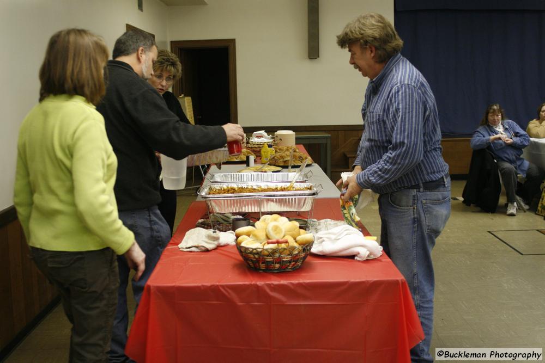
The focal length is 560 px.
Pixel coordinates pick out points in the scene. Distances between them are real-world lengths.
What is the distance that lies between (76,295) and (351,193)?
110cm

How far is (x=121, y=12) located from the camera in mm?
5391

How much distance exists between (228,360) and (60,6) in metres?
3.07

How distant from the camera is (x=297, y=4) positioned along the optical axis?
305 inches

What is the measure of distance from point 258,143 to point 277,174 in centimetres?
179

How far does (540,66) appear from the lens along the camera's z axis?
792cm

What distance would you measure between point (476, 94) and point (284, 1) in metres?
3.02

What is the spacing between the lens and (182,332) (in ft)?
5.58

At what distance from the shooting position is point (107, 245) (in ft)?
5.22

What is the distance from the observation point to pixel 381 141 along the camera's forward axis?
7.11ft

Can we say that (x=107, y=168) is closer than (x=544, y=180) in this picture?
Yes

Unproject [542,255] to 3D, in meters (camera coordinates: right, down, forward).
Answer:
(2.09, 0.57, 4.30)

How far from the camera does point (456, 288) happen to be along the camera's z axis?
362cm

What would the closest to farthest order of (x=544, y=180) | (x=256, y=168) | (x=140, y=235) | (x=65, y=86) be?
1. (x=65, y=86)
2. (x=140, y=235)
3. (x=256, y=168)
4. (x=544, y=180)

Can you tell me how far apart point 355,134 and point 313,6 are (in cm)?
188

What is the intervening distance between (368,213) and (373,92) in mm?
3696

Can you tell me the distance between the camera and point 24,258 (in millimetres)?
3061

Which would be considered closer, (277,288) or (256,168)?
(277,288)

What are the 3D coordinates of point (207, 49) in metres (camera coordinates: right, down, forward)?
(-1.14, -2.33, 9.80)

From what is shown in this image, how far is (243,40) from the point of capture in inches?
310

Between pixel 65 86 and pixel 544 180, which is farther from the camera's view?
pixel 544 180

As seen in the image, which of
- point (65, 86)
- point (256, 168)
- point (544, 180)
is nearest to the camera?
point (65, 86)

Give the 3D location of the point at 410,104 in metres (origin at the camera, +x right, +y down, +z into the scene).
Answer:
(0.50, -0.28, 2.01)
